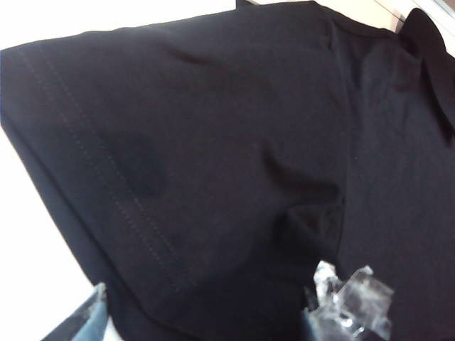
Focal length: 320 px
[request] I'd like the distance from the camera to the sleeve at (143, 178).
Options: 0.081 metres | 0.120 metres
[reply] 0.120 metres
[request] Does the extended centerline of the gripper come within 0.01 metres of the sleeve at (143, 178)?
Options: No | Yes
[reply] No
